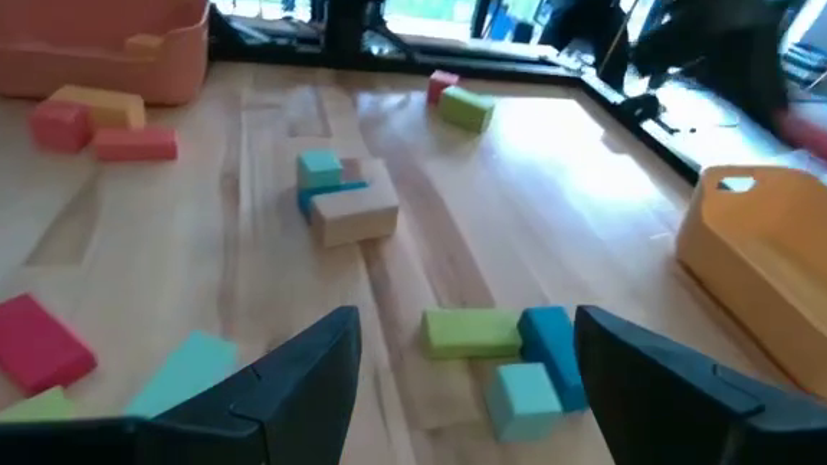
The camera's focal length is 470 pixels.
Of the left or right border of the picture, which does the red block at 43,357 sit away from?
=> Right.
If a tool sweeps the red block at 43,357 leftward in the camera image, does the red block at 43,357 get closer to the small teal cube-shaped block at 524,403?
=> No.
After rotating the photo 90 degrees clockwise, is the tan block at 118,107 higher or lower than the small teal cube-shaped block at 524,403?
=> Higher.
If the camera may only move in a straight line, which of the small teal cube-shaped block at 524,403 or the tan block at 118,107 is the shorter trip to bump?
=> The small teal cube-shaped block.
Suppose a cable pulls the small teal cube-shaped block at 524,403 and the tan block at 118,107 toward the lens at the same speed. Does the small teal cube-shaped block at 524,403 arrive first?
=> Yes.
